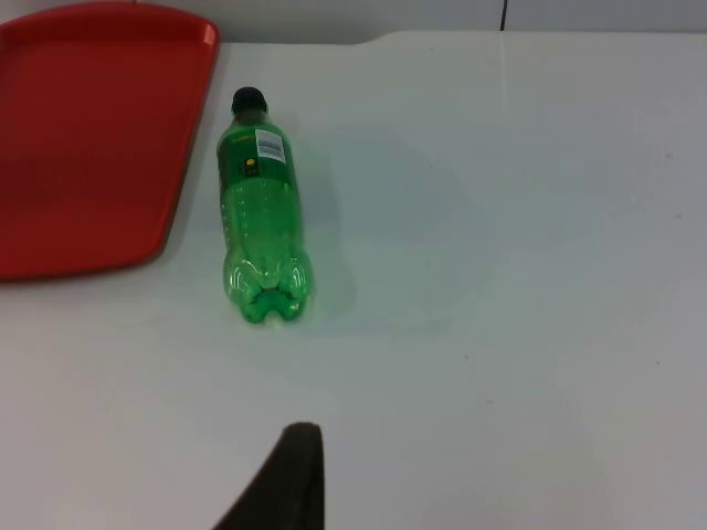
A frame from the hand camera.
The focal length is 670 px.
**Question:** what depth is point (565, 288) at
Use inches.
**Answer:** 19.4 inches

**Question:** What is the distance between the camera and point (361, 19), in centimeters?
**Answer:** 71.2 centimeters

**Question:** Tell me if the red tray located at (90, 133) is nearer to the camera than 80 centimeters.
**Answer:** yes

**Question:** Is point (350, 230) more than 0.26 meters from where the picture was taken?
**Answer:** yes

